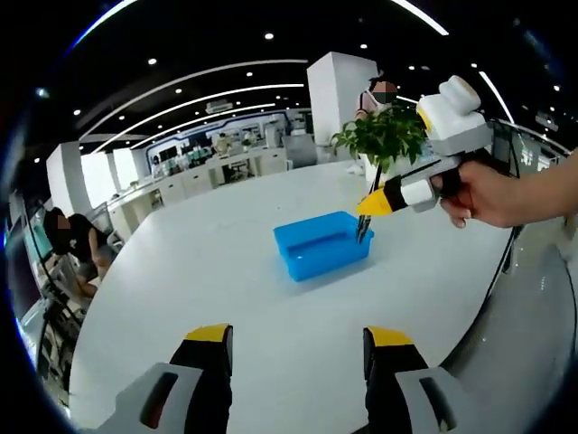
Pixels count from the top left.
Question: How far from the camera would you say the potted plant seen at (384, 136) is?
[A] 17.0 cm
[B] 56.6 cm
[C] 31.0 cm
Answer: [B] 56.6 cm

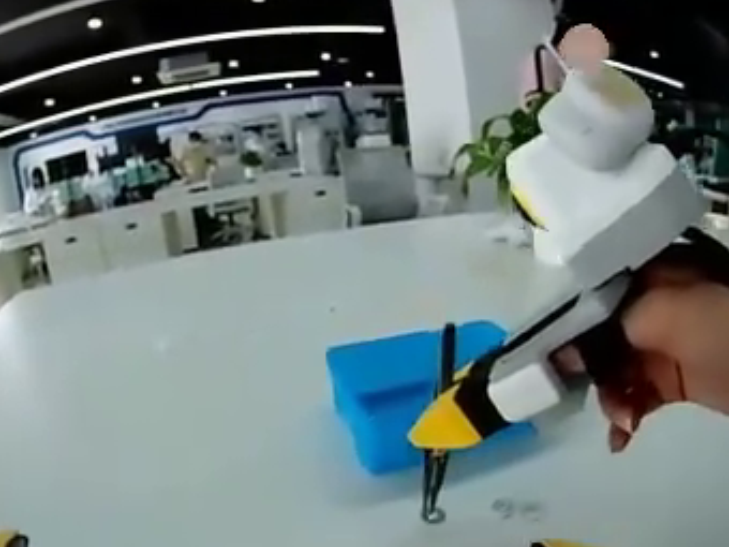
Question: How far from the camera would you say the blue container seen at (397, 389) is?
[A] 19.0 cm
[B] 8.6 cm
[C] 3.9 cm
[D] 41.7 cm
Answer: [D] 41.7 cm

